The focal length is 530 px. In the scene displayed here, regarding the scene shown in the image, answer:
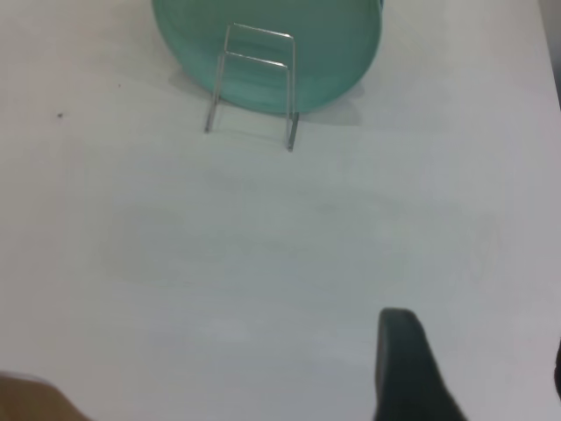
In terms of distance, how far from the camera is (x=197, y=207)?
1.598 ft

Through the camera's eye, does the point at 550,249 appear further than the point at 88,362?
Yes

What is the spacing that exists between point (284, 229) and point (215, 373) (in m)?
0.14

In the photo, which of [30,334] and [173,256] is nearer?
[30,334]

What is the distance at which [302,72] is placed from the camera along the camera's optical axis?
0.52 m

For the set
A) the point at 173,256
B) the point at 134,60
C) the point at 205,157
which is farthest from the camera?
the point at 134,60

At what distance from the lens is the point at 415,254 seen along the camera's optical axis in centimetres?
48.3

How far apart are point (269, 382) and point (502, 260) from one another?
9.44 inches

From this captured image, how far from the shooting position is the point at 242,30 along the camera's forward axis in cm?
49.8

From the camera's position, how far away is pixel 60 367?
1.333 feet

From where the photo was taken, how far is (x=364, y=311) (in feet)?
1.48

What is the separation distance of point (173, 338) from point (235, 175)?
0.16 m

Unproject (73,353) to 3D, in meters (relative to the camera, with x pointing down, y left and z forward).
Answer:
(0.106, 0.155, 0.412)

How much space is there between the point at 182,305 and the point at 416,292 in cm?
20.0

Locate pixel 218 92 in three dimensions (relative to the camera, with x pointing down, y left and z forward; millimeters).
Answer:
(-123, 57, 538)

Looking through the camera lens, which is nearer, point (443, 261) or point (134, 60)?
point (443, 261)

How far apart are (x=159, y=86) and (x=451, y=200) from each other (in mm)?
316

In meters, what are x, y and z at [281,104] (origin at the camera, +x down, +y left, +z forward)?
(-0.112, -0.006, 0.540)

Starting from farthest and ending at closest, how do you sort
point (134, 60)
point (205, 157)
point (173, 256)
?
point (134, 60) → point (205, 157) → point (173, 256)

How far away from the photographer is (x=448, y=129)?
562 mm

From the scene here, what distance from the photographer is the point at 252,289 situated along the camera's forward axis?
0.45m

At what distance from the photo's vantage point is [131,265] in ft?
1.49

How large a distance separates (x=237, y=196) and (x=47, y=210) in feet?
0.55
